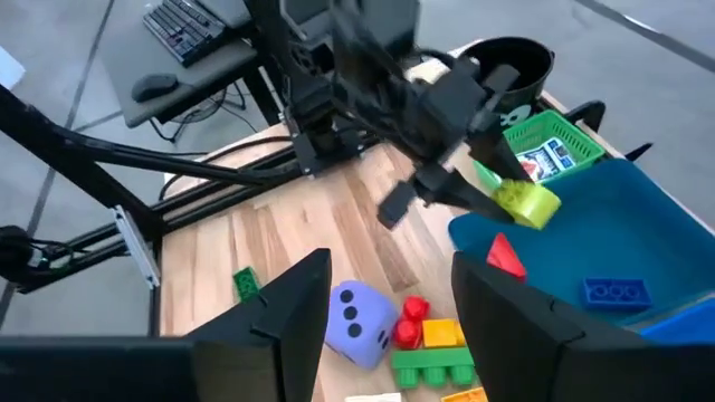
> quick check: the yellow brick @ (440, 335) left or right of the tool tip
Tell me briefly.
From what I can see, right.
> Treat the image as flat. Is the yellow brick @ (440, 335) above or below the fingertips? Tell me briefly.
In the image, the yellow brick @ (440, 335) is below the fingertips.
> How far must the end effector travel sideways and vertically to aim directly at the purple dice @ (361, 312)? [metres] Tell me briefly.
0.006 m left and 0.213 m down in the gripper's frame.
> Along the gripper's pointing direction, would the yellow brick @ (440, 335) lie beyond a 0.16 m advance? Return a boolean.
true
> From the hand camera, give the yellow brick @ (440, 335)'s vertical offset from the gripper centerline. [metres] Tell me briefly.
Roughly 0.245 m down.
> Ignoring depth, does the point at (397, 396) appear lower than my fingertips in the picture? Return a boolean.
True.
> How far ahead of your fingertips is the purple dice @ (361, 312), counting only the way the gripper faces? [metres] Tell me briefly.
Close to 0.257 m.
